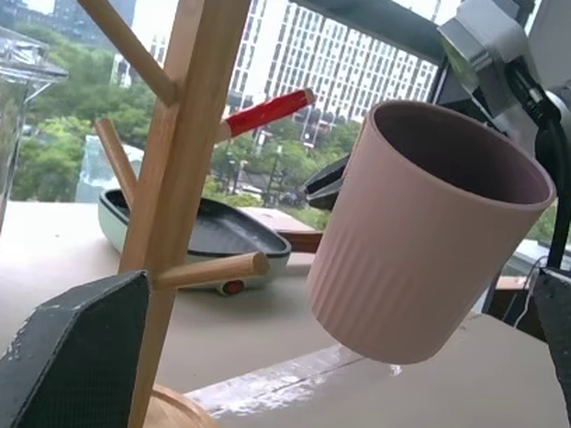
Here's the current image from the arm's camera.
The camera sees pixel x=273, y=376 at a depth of 41.4 cm.
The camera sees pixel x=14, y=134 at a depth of 28.9 cm.
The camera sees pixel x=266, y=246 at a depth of 61.3 cm.
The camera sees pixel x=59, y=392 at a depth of 6.4 cm.
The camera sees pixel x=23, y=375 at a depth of 6.2 cm.
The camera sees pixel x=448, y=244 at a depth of 20.6 cm.
